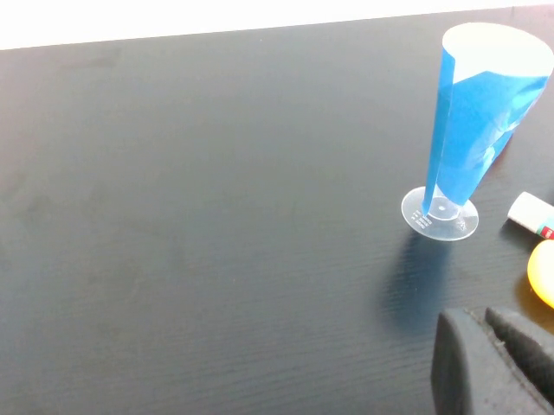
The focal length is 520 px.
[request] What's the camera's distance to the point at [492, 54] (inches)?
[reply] Roughly 10.5 inches from the viewpoint.
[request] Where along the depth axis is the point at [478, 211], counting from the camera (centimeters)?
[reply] It's 37.2 centimeters away.
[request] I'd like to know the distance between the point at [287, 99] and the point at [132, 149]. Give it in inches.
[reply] 5.9 inches or so.
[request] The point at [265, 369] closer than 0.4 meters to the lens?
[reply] yes
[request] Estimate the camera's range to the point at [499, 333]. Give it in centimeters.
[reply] Somewhere near 10.0 centimeters.
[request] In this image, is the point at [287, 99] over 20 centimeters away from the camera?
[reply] yes
